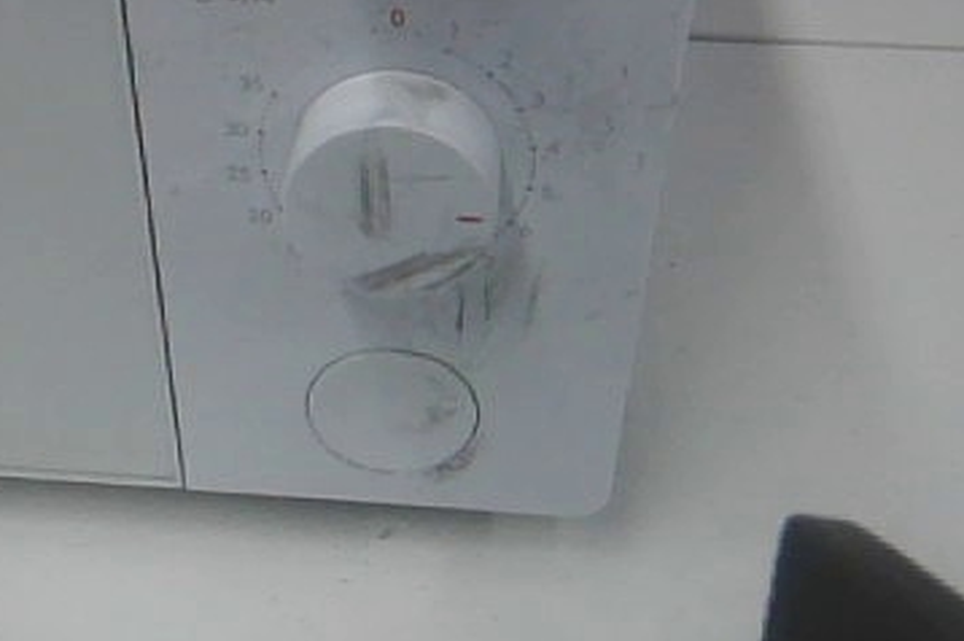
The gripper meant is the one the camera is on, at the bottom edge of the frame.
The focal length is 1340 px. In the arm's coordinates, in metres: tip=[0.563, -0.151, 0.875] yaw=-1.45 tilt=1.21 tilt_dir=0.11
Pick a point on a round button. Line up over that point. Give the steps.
Round button: at (394, 410)
Spot straight below the gripper: below the picture
Offset right in the picture ≈ 0.011 m
Offset up in the picture ≈ 0.118 m
Picture right, in the arm's axes = (cos(yaw), sin(yaw)) = (cos(-1.45), sin(-1.45)) = (0.121, -0.993)
Picture up, in the arm's axes = (-sin(yaw), cos(yaw)) = (0.993, 0.121)
Move = offset right * picture right + offset up * picture up = 0.011 * (0.121, -0.993) + 0.118 * (0.993, 0.121) = (0.119, 0.003) m
Goal = tip + move = (0.563, -0.151) + (0.119, 0.003) = (0.682, -0.148) m
Distance to move = sqrt(0.119^2 + 0.003^2) = 0.119 m
Lined up before moving (within 0.02 m)? 0.119 >= 0.02, so no
